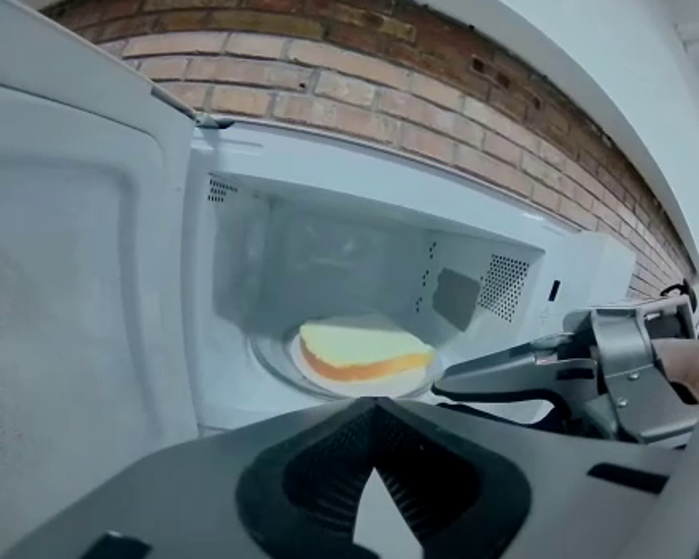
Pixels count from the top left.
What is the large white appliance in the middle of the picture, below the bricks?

a microwave oven

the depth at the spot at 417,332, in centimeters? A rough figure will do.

The distance from the camera to the spot at 417,332 is 42 cm.

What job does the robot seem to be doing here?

putting in or taking out food from a microwave

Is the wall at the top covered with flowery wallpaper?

No, the wall is made of brick.

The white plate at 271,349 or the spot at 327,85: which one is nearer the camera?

Weighing the white plate at 271,349 against the spot at 327,85 for camera distance, the nearer is the white plate at 271,349.

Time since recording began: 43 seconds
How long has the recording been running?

43 seconds

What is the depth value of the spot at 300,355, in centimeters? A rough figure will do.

The depth of the spot at 300,355 is 27 cm.

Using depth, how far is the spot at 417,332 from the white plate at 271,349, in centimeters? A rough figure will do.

In the real scene, the spot at 417,332 and the white plate at 271,349 are separated by 26 cm, point to point.

